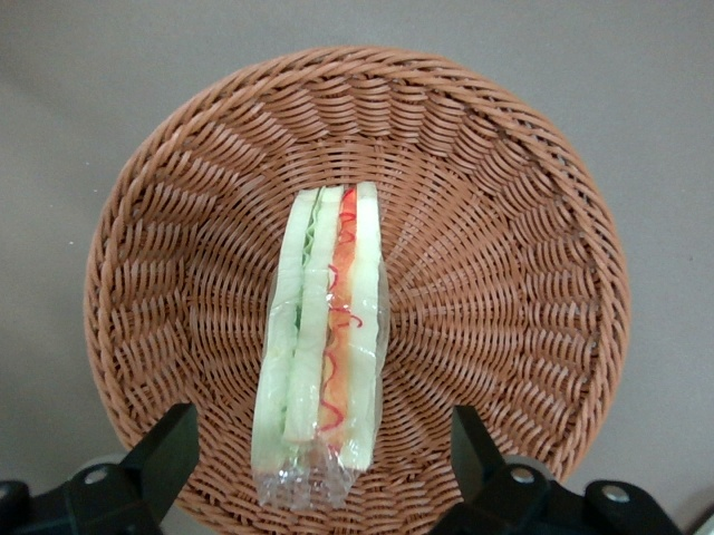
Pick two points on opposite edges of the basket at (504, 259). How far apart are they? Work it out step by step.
Actual size ≈ 28.6 cm
Opposite edges: (86, 290), (627, 290)
Size in pixels = 627 − 86 = 541 px
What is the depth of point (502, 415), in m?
0.277
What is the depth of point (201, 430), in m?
0.272
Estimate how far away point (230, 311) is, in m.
0.275
